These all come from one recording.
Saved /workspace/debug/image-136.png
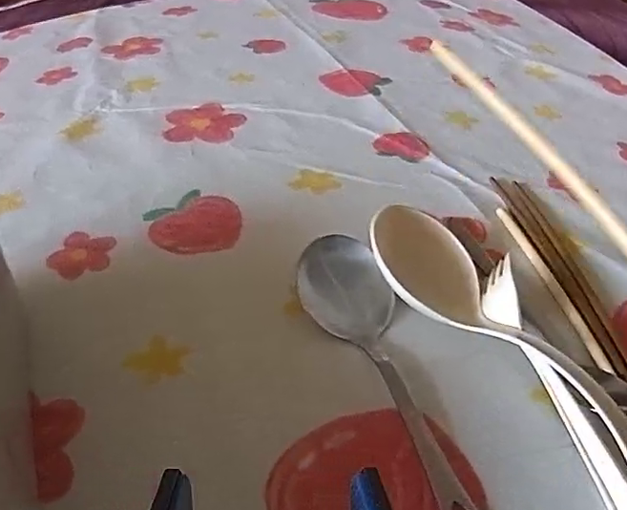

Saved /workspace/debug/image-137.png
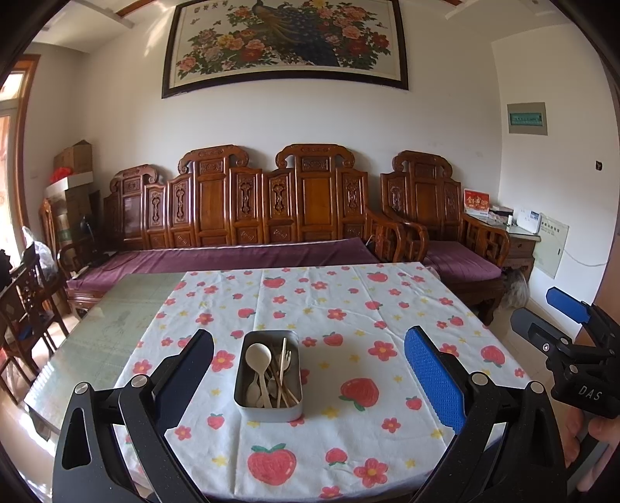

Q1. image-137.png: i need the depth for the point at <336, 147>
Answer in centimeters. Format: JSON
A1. {"estimate_cm": 144.9}

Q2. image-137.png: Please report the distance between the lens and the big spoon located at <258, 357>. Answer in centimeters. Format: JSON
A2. {"estimate_cm": 47.2}

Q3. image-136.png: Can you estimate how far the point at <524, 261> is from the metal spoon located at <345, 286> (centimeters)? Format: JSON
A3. {"estimate_cm": 10.0}

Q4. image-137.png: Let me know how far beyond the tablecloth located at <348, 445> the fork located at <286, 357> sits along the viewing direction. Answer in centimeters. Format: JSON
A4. {"estimate_cm": 17.3}

